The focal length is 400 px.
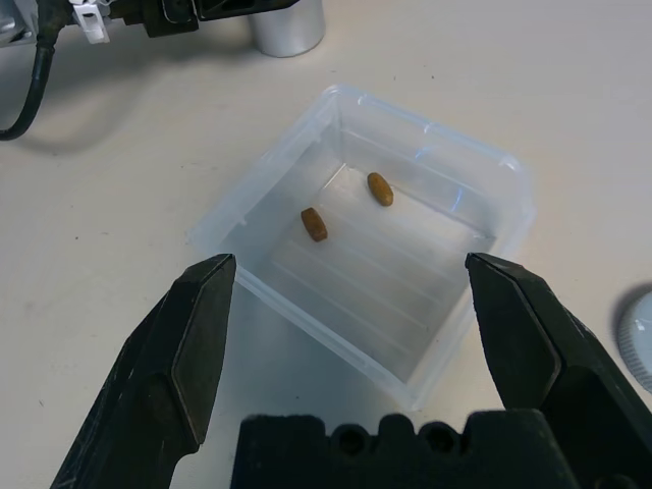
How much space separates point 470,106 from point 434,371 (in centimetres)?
15.3

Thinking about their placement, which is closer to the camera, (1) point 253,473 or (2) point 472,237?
(1) point 253,473

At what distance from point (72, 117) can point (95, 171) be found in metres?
0.06

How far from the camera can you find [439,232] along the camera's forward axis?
0.20m

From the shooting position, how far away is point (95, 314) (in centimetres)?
19.8

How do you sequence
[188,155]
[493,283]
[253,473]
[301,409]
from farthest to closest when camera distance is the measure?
1. [188,155]
2. [301,409]
3. [493,283]
4. [253,473]

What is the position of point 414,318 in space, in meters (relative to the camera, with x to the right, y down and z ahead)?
(0.041, 0.032, 0.176)

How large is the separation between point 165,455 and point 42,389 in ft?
0.47

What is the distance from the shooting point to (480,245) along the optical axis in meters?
0.19

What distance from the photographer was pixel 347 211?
8.19 inches

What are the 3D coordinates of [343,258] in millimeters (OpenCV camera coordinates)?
(12, 6, 195)

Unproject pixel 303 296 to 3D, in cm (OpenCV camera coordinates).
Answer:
(-0.8, 2.4, 18.7)

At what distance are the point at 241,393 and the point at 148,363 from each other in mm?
102

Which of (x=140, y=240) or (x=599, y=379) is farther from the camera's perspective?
(x=140, y=240)

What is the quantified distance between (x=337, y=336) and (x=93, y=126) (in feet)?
0.73

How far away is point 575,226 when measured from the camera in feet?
0.61

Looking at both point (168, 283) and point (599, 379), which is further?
point (168, 283)

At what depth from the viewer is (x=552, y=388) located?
0.08 meters

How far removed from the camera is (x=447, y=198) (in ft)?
0.65

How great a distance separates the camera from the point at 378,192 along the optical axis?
0.20 meters

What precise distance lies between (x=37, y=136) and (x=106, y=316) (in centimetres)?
16.3

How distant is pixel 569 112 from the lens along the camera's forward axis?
218mm

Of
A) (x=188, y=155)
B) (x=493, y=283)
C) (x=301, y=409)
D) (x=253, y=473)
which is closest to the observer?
(x=253, y=473)
